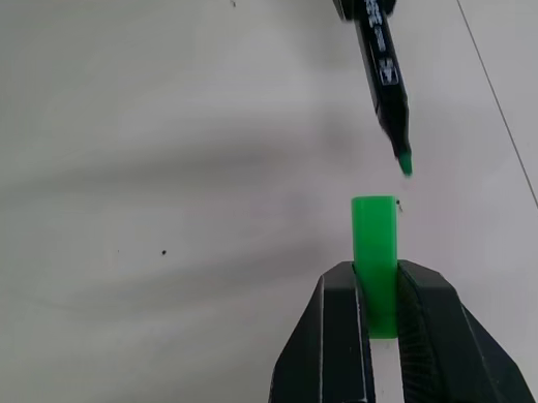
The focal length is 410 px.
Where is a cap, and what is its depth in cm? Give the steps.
Position in the image: (375, 256)
Endpoints: (375, 196), (375, 338)
Size in pixels = 338 - 196 = 142 px
True size ≈ 3.3 cm
Depth = focal length * true size / size in pixels = 410 * 3.3 / 142 = 9.5 cm
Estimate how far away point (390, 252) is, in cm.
9.4
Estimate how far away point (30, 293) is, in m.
0.137
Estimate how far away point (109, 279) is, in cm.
14.7
